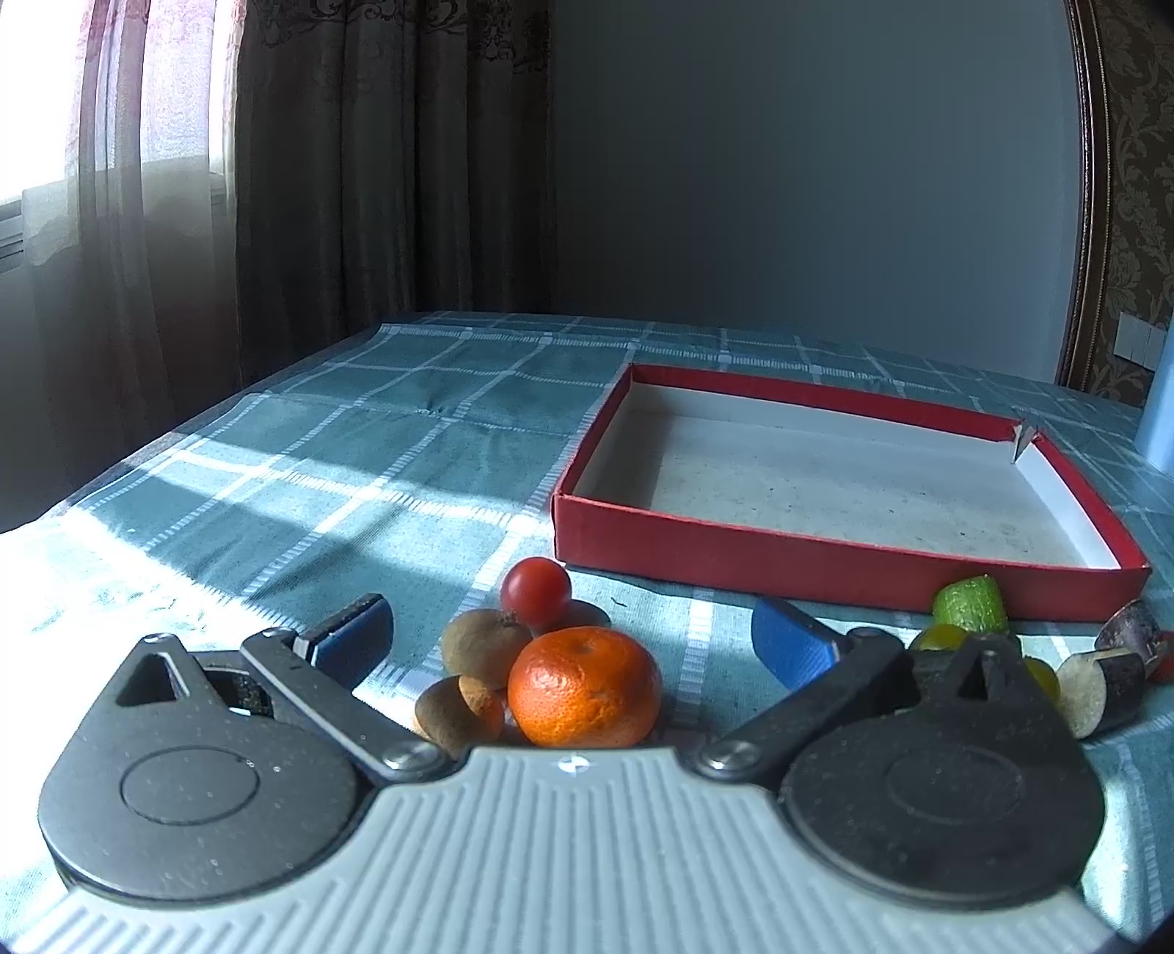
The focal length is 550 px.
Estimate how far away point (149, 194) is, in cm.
51.9
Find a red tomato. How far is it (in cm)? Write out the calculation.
Location: (536, 591)
Opposite edges: (509, 571), (567, 611)
Size in pixels = sqrt((567 - 509)^2 + (611 - 571)^2) = 70 px
True size ≈ 2.6 cm
Depth = focal length * true size / size in pixels = 550 * 2.6 / 70 = 20.4 cm
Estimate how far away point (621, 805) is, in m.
0.055
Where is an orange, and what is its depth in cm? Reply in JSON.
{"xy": [585, 687], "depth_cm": 13.7}
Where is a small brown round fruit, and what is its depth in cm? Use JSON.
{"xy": [483, 643], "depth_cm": 16.3}
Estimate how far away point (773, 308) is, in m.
1.122
